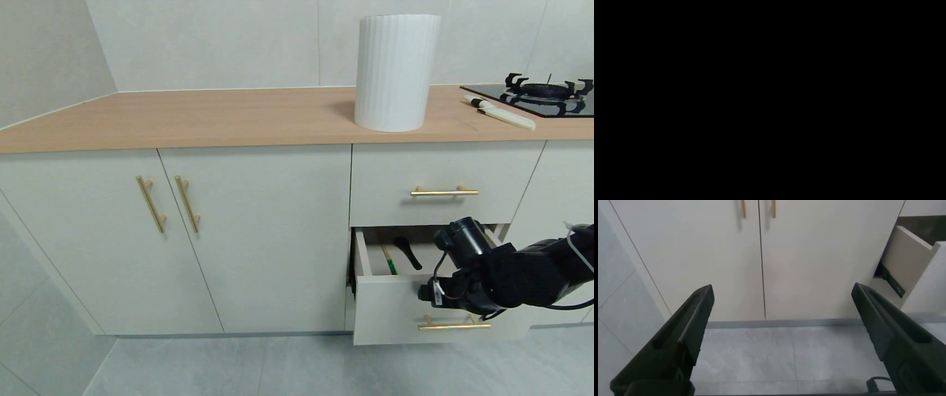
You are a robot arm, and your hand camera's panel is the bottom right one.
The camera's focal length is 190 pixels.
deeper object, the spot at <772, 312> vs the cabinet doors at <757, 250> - The spot at <772, 312>.
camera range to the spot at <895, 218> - 55.9 centimeters.
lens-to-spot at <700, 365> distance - 81.2 centimeters.
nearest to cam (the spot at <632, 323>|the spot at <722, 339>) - The spot at <632, 323>.
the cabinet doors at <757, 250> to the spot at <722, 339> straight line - 50.4 centimeters.
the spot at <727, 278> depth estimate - 68.5 centimeters.
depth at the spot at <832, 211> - 54.0 centimeters.
